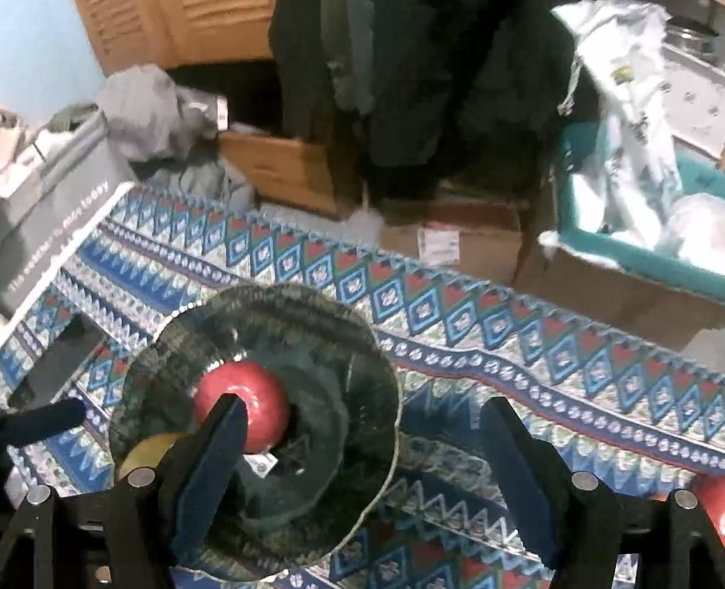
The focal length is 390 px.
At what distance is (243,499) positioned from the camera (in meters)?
0.263

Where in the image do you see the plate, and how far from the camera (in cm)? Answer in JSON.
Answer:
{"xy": [352, 337], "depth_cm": 30.0}

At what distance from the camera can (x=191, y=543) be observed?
0.065m

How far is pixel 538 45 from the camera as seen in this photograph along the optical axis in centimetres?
39.4

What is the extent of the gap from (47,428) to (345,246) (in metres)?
0.305

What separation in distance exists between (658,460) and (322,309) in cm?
32.6

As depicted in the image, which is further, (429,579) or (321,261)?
(321,261)

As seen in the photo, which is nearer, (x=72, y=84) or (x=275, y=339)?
(x=275, y=339)

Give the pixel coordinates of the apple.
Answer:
(253, 397)

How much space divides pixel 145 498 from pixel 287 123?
2.147 feet

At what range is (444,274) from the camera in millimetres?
348

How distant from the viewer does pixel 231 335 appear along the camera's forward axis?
1.172 feet

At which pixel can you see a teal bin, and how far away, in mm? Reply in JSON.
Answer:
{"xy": [658, 225], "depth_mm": 418}

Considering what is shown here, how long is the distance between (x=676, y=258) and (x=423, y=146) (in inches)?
15.23

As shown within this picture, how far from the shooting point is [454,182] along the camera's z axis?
32.25 inches

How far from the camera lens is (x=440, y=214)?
739 millimetres

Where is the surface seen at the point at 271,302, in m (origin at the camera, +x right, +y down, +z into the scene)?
(-0.086, 0.008, 0.355)

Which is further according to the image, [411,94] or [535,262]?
[535,262]

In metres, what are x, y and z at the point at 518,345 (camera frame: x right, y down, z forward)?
(0.123, 0.040, 0.284)

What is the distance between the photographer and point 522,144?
530mm
